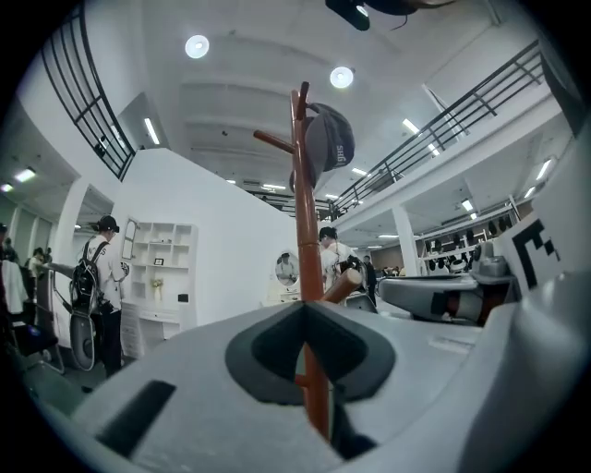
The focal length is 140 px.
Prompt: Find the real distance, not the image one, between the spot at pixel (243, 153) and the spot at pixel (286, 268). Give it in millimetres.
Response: 4412 mm.

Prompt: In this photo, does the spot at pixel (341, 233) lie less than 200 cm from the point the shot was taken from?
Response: Nope.

